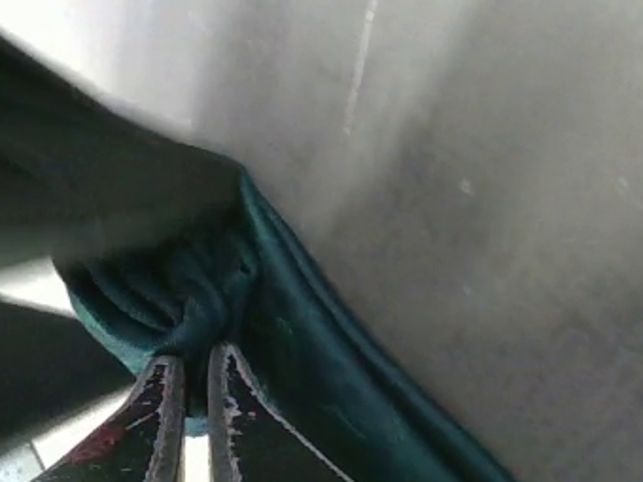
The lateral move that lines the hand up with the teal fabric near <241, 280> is 0.7 centimetres right.
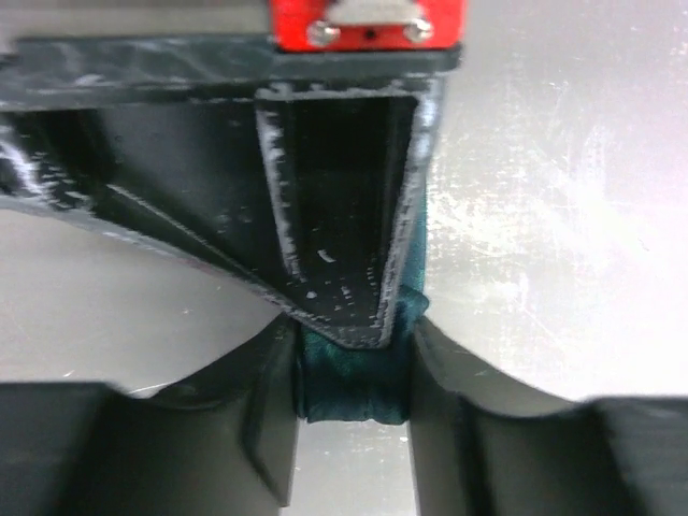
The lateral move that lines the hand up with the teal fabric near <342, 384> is 0.3 centimetres left.
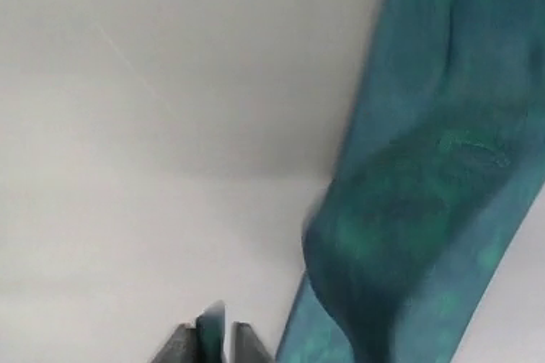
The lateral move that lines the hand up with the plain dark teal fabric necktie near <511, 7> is 8.0 centimetres right.
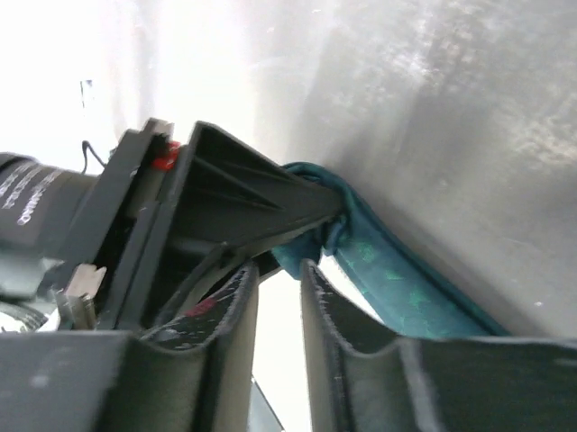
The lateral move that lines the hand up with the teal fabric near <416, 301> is 5.9 centimetres right.
